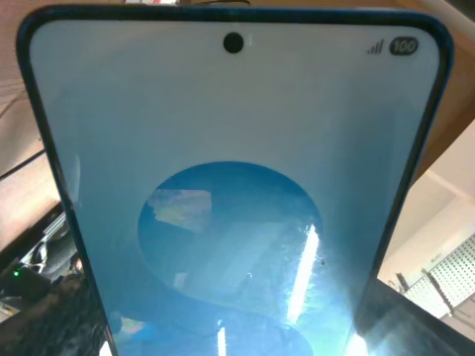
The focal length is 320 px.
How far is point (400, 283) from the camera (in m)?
3.194
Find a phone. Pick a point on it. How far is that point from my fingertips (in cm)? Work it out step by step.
Where the fingertips would meet: at (231, 292), depth ≈ 9.5 cm
Phone: at (233, 119), depth ≈ 6.9 cm
Forward = object depth − fingertip depth = 6.9 − 9.5 = -2.6 cm
Right of the fingertips ≈ 0.1 cm
Down from the fingertips ≈ -4.7 cm
Distance = √(forward² + right² + down²) = √((-2.6)² + 0.1² + (-4.7)²) = 5.4 cm
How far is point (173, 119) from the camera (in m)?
0.069
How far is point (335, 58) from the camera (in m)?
0.063
